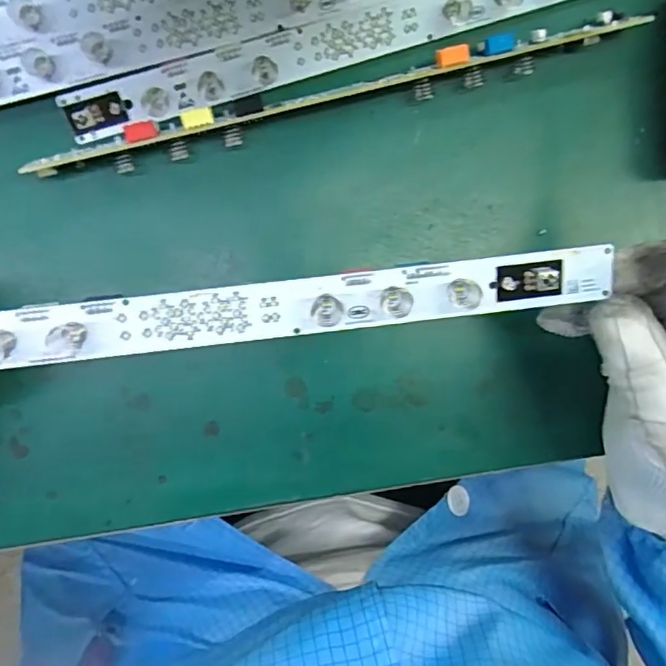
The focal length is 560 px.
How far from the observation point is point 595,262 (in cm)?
21.2

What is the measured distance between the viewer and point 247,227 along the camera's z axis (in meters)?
0.265

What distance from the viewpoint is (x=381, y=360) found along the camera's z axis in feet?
0.911

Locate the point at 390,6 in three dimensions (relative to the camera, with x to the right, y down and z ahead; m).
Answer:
(0.026, -0.148, 0.254)

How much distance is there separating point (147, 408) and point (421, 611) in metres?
0.152

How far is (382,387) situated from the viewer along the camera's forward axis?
10.96 inches

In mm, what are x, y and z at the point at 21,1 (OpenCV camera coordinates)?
(-133, -142, 239)

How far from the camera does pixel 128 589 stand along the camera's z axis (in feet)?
1.229

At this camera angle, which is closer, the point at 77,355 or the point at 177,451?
the point at 77,355

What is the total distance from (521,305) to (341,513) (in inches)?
8.68

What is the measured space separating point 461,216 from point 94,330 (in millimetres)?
175

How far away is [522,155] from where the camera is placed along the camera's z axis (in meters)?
0.280

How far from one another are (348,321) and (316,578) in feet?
0.578

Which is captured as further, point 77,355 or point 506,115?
point 506,115

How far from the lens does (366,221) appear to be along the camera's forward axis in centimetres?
27.2

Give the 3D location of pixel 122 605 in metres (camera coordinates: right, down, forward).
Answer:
(-0.139, 0.180, 0.371)

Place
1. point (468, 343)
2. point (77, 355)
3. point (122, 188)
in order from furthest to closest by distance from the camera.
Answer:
point (468, 343) → point (122, 188) → point (77, 355)

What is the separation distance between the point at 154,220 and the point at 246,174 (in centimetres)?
4.7

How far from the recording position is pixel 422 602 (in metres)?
0.237

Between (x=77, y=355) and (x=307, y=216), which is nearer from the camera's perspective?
(x=77, y=355)

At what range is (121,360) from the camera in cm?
26.5

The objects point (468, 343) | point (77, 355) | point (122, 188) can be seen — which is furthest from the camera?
point (468, 343)

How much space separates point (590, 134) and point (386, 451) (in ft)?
0.616
